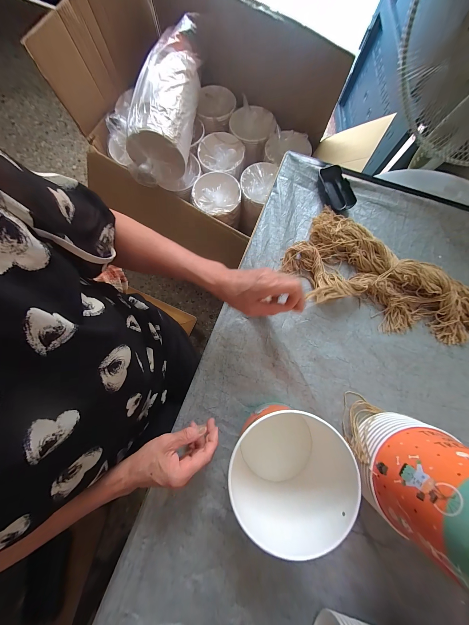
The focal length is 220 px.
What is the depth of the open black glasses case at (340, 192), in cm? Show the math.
Edges: (325, 167), (345, 211)
Real size ≈ 11.3 cm
Size in pixels = sqrt((345 - 325)^2 + (211 - 167)^2) = 48 px
Distance from the camera = focal length * real size / size in pixels = 220 * 11.3 / 48 = 51.8 cm
